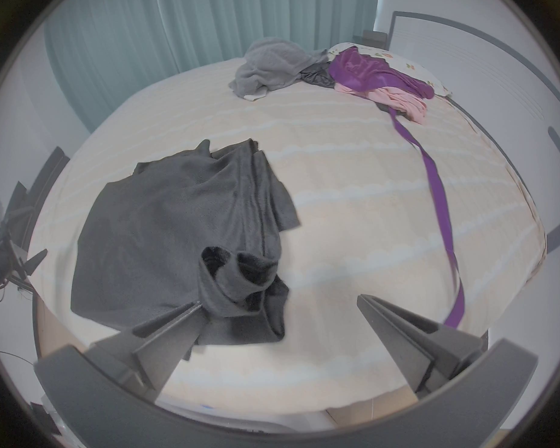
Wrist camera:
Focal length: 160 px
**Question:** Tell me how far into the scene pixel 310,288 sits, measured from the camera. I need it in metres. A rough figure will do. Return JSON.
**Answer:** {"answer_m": 0.12}

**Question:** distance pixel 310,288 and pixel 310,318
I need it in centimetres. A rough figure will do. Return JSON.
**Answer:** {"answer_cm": 2}

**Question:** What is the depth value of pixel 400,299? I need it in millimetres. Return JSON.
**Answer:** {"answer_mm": 107}

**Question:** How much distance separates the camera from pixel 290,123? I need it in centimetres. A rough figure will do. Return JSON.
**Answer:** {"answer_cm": 22}

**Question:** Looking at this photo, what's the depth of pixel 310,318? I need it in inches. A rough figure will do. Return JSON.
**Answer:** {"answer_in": 4}

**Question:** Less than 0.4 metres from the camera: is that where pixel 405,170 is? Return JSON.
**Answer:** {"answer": true}

